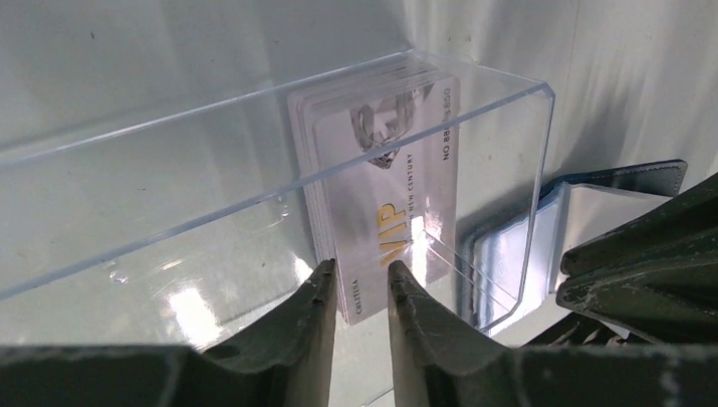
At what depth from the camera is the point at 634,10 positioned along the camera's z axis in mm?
228

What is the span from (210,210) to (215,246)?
1.5cm

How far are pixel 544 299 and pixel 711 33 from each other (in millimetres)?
213

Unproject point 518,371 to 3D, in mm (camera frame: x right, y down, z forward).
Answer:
(12, 13, 32)

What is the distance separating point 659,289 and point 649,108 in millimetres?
175

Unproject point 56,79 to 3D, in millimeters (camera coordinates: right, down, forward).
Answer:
(-79, -32, 113)

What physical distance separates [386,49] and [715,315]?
0.152 metres

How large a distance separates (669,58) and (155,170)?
11.87 inches

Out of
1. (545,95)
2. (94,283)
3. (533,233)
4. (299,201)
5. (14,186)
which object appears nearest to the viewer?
(14,186)

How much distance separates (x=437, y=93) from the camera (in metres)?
0.142

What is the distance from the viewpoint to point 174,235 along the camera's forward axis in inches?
5.86

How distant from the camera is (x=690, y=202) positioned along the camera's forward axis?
164 millimetres

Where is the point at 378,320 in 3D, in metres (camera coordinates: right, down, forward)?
(0.010, 0.062, 0.230)

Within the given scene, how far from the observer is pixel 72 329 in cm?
14.4

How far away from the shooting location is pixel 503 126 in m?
0.214

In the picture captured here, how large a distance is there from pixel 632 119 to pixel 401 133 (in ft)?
0.711

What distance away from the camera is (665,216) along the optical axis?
16.9 cm

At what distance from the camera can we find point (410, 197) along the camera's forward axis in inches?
6.08

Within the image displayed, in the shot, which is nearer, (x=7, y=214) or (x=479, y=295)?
(x=7, y=214)

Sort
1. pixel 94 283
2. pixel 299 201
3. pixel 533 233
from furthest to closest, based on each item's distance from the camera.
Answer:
pixel 533 233
pixel 299 201
pixel 94 283

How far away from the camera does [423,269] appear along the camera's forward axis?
0.585 feet

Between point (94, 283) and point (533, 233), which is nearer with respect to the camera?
point (94, 283)
